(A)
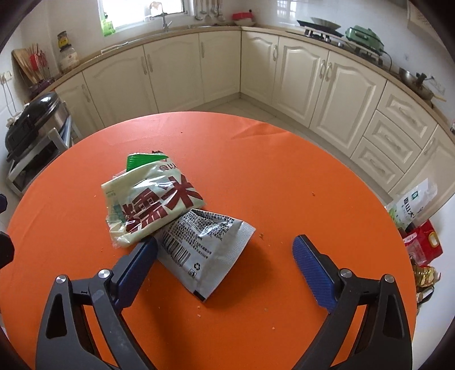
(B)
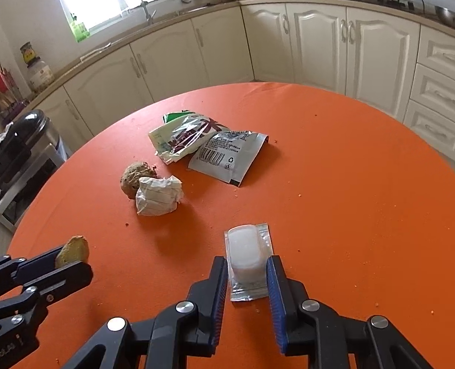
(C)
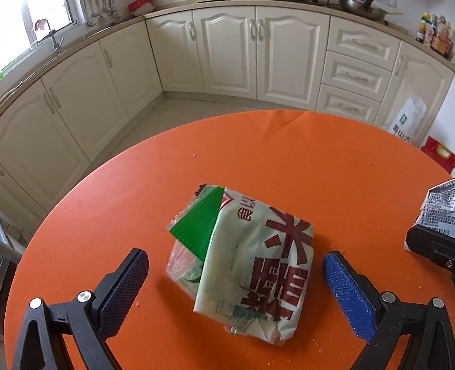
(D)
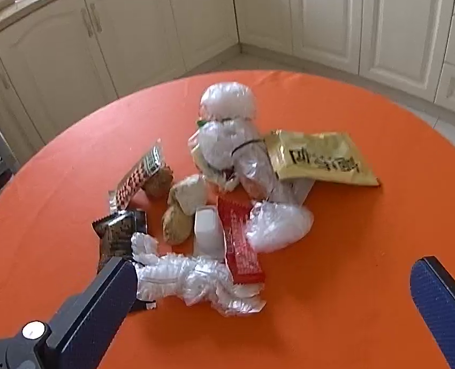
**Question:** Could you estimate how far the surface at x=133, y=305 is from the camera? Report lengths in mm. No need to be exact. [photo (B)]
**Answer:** 138 mm

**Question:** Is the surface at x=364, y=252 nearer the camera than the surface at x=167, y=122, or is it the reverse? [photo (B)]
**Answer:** The surface at x=364, y=252

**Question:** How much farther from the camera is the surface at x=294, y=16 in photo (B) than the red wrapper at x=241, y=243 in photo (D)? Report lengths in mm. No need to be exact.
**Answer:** 878 mm

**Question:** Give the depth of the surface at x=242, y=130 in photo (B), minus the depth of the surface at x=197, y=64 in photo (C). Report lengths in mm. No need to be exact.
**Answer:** -1110 mm

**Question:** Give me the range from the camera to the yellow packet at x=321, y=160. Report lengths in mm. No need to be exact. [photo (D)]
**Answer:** 283 mm

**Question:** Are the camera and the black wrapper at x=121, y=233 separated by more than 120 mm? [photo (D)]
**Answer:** Yes

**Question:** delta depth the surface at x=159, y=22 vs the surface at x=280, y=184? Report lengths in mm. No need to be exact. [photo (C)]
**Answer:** 950 mm

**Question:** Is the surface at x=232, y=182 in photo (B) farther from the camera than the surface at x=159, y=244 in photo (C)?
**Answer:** Yes

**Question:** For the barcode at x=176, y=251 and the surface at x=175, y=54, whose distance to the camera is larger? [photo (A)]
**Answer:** The surface at x=175, y=54

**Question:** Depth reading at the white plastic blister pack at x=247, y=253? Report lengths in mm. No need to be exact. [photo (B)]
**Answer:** 126 mm

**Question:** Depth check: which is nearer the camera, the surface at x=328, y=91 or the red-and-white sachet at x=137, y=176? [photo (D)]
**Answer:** The red-and-white sachet at x=137, y=176

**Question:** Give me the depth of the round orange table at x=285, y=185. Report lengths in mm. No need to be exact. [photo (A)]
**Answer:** 151 mm

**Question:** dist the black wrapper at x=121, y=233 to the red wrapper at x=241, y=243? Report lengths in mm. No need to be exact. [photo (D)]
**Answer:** 111 mm

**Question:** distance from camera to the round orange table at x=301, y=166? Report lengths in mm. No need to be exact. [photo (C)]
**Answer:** 203 mm

